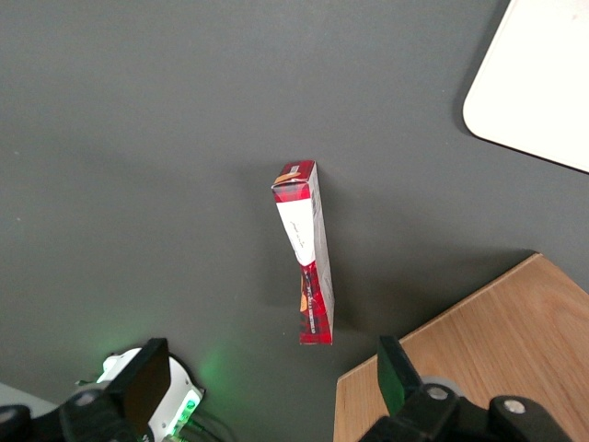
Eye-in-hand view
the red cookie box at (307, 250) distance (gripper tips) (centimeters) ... 23
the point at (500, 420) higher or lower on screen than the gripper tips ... lower
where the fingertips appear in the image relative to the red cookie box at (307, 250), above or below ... below
